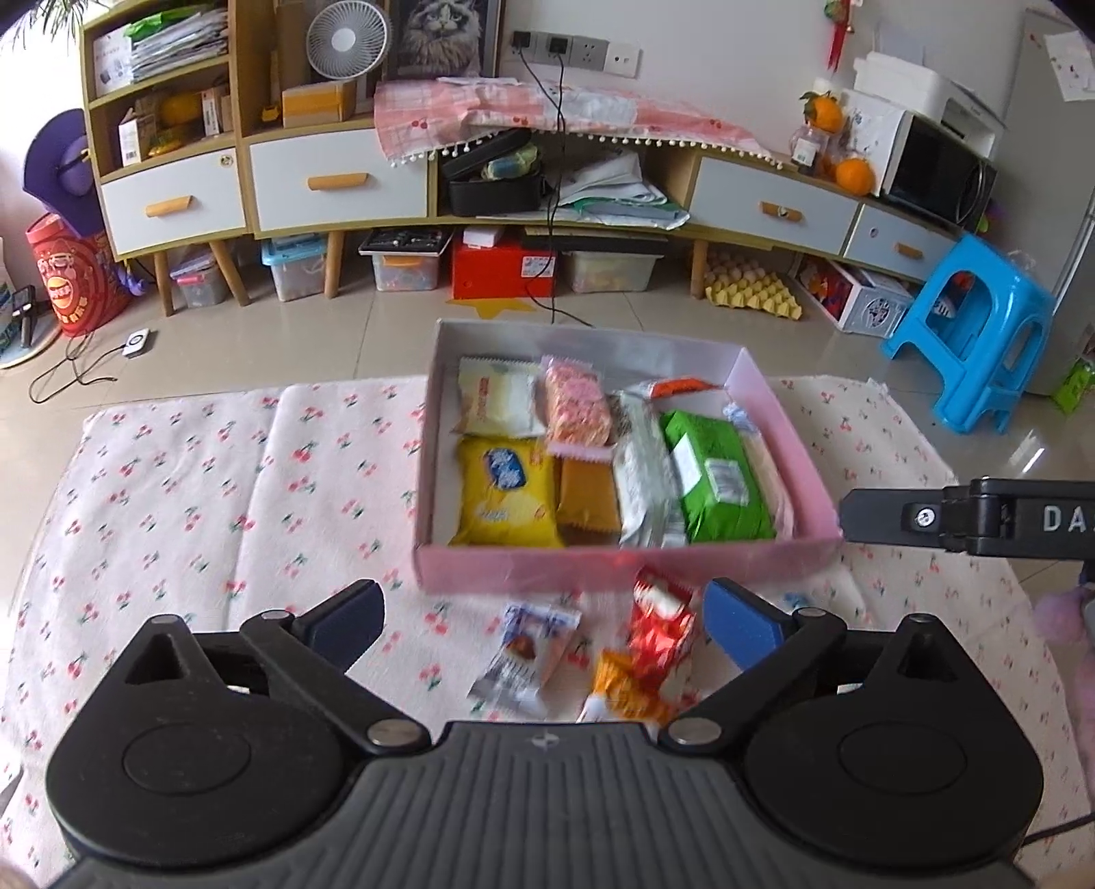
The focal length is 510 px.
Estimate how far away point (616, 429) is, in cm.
32.8
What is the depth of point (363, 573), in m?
0.27
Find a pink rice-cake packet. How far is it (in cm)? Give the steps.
Position in the image: (580, 418)
Endpoints: (547, 411), (608, 407)
Size in the image = √((608 - 547)² + (411 - 407)²) = 61 px
True size ≈ 4.0 cm
Depth = focal length × true size / size in the image = 510 × 4.0 / 61 = 33.4 cm
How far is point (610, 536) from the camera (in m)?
0.29
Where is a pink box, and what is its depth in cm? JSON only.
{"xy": [625, 356], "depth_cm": 39.2}
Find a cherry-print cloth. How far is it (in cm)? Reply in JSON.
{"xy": [214, 511], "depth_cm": 27.8}
